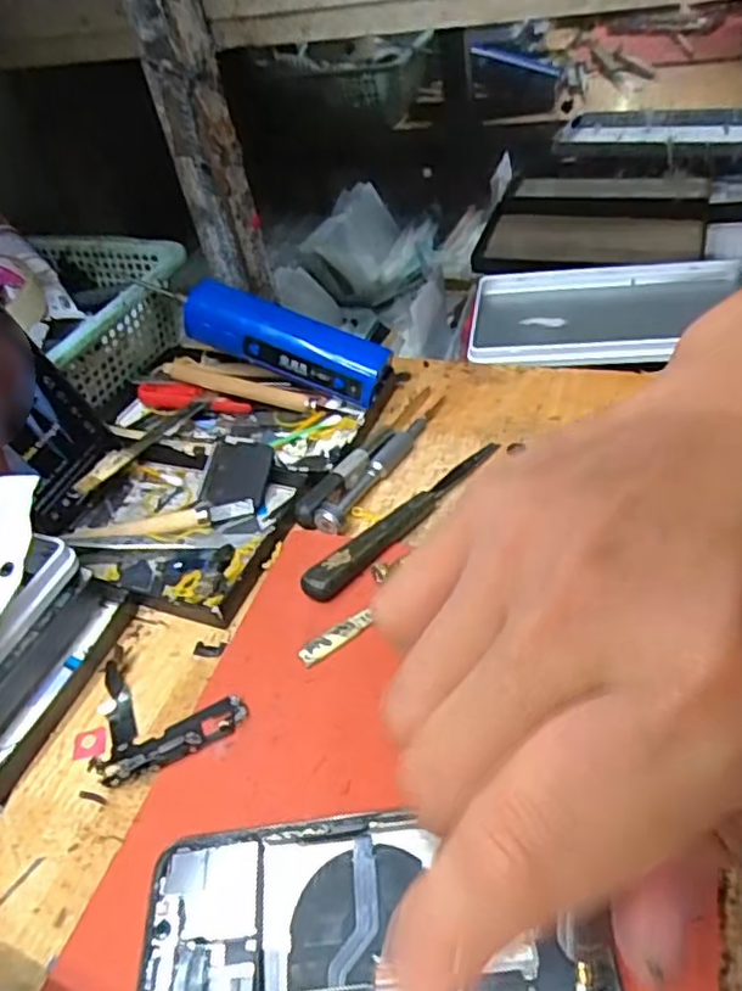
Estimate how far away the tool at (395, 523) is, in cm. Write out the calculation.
Edges: (301, 587), (498, 449)
Actual span across the view ≈ 12.3 cm
Span in pixels = √((498 - 301)² + (587 - 449)²) = 241 px
Focal length ≈ 720 px
Distance = focal length × actual span / span in pixels = 720 × 12.3 / 241 = 36.7 cm
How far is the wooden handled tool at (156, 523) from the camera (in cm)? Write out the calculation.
Edges: (77, 538), (252, 500)
Actual span across the view ≈ 9.6 cm
Span in pixels = √((252 - 77)² + (538 - 500)²) = 179 px
Distance = focal length × actual span / span in pixels = 720 × 9.6 / 179 = 38.6 cm
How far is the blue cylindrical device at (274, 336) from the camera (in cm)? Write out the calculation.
Edges: (184, 301), (382, 380)
Actual span across the view ≈ 13.3 cm
Span in pixels = √((382 - 184)² + (380 - 301)²) = 213 px
Distance = focal length × actual span / span in pixels = 720 × 13.3 / 213 = 45.0 cm
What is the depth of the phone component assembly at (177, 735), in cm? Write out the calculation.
Edges: (106, 715), (248, 715)
Actual span across the view ≈ 6.0 cm
Span in pixels = 248 - 106 = 142 px
Distance = focal length × actual span / span in pixels = 720 × 6.0 / 142 = 30.4 cm
